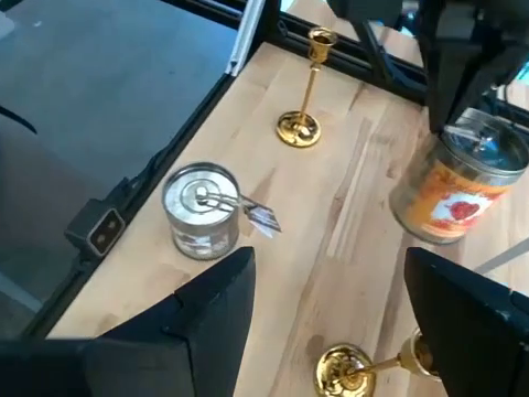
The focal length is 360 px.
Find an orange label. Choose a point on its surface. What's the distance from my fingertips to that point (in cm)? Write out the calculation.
Where the fingertips would meet: pixel (338, 258), depth ≈ 10.9 cm
Orange label: pixel (454, 199), depth ≈ 27.0 cm
Forward = object depth - fingertip depth = 27.0 - 10.9 = 16.1 cm
Right of the fingertips ≈ 10.4 cm
Down from the fingertips ≈ -1.8 cm
Total distance = sqrt(forward^2 + right^2 + down^2) = sqrt(16.1^2 + 10.4^2 + (-1.8)^2) = 19.3 cm
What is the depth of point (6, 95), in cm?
144.9
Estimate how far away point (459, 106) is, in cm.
24.6
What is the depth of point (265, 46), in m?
0.621
